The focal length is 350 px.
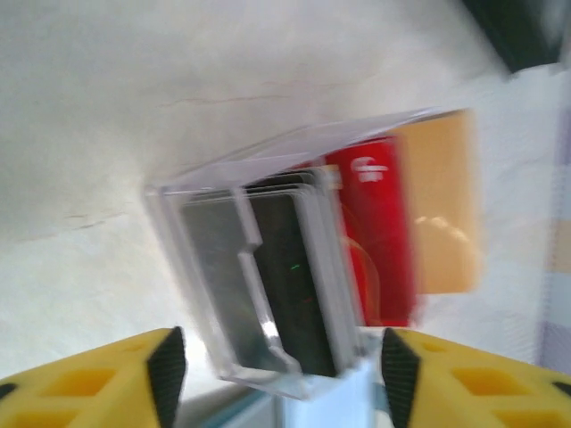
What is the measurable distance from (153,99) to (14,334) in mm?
101

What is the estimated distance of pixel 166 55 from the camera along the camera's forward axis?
14.4 cm

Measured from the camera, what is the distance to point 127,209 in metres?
0.141

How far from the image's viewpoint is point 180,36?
0.480 feet

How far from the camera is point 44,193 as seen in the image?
12.3 cm

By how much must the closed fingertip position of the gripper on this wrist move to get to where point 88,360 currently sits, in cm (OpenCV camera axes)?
(-4.0, -0.6, -2.2)

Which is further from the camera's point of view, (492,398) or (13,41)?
(13,41)

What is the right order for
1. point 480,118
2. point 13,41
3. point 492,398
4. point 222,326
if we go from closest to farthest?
1. point 492,398
2. point 13,41
3. point 222,326
4. point 480,118

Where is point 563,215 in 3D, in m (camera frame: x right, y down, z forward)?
(0.452, 0.000, 0.554)

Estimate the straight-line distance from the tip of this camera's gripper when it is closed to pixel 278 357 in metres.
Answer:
0.063

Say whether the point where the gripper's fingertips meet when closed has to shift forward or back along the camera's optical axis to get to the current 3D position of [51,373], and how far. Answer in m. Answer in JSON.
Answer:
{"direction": "back", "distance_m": 0.027}

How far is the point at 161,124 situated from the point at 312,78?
0.091m

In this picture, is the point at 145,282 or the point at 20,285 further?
the point at 145,282

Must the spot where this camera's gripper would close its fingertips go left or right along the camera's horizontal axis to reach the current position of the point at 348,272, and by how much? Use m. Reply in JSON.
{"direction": "right", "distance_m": 0.027}

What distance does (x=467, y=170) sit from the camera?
155 mm

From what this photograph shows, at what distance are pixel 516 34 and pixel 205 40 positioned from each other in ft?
0.934

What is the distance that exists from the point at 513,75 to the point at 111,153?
1.331 feet

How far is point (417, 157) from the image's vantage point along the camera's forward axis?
15.2 cm

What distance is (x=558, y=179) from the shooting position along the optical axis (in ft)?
1.818

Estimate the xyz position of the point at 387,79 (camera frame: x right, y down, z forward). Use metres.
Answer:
(0.072, -0.091, 0.235)

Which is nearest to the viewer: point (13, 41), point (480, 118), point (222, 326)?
point (13, 41)

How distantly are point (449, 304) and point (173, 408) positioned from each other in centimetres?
31.0

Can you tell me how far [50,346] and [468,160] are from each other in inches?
7.31

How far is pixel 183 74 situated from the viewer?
0.488 feet

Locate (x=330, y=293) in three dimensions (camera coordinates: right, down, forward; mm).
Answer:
(20, 31, 137)

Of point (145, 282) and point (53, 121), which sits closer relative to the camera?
point (53, 121)

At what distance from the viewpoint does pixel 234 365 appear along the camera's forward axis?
0.180m
